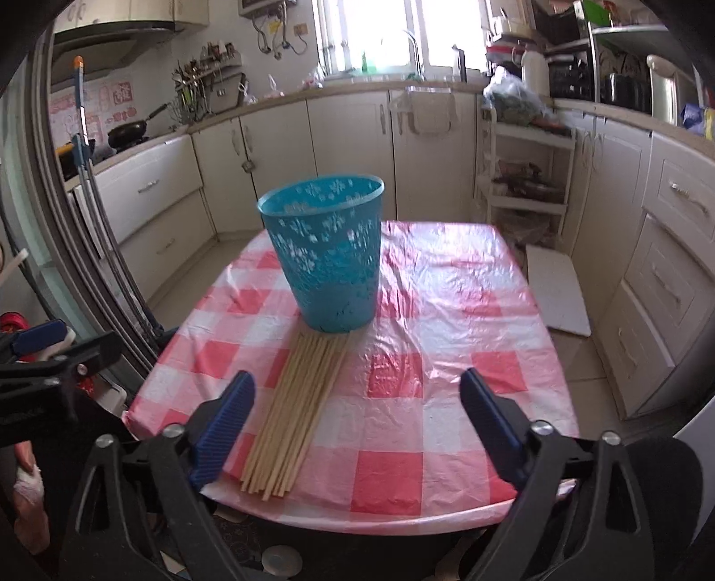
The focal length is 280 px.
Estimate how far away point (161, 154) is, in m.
0.95
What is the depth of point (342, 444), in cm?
22.6
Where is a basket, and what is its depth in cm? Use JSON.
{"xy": [324, 222], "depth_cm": 24.4}
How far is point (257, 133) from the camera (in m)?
1.12
